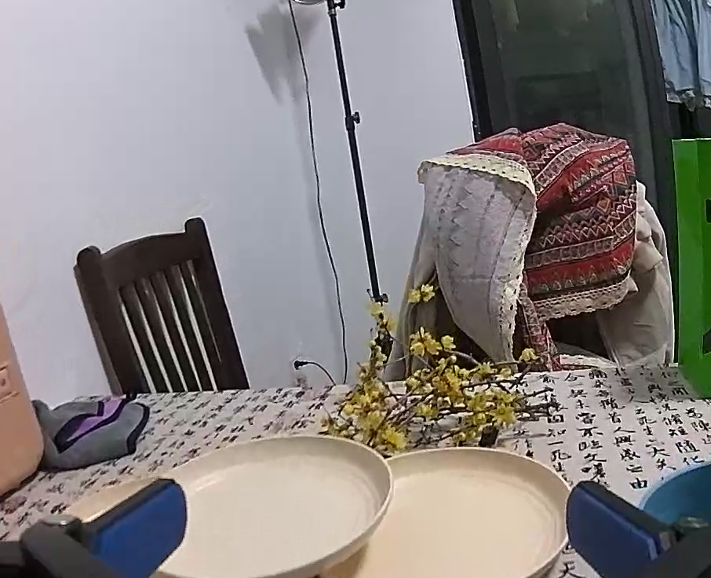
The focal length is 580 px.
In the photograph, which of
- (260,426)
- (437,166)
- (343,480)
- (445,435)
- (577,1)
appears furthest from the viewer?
(577,1)

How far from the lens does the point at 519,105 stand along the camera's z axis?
78.50 inches

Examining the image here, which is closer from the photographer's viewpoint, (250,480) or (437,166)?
(250,480)

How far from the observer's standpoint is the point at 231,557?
387 mm

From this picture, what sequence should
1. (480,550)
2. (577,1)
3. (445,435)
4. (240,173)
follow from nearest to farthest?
1. (480,550)
2. (445,435)
3. (240,173)
4. (577,1)

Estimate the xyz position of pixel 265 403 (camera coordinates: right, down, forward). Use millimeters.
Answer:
(-121, 152, 766)

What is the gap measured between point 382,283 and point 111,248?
3.510 feet

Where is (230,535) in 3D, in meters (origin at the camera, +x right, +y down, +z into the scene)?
(-0.097, 0.186, 0.410)

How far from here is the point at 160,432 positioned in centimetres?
71.0

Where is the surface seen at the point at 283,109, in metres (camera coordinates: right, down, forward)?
(-0.250, -0.624, 1.951)

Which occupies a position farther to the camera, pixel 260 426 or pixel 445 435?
pixel 260 426

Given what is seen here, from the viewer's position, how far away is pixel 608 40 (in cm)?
185.7

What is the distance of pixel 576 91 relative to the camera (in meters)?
1.94

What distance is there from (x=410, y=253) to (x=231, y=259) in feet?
2.21

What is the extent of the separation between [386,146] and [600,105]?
2.646ft

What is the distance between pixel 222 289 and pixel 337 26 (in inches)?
37.39

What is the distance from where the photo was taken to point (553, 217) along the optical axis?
1.11 m

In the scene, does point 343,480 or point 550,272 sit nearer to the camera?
point 343,480

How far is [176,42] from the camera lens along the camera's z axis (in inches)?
52.25

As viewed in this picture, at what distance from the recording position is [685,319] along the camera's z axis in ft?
1.97

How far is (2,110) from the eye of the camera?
807 mm

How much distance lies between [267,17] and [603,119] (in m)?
1.24

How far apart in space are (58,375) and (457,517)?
2.444 ft
